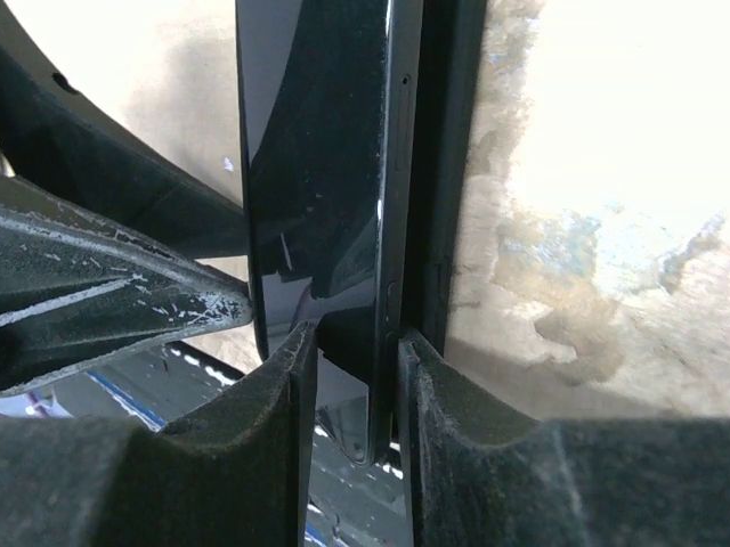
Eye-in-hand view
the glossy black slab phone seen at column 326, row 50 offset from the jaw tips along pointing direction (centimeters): 3
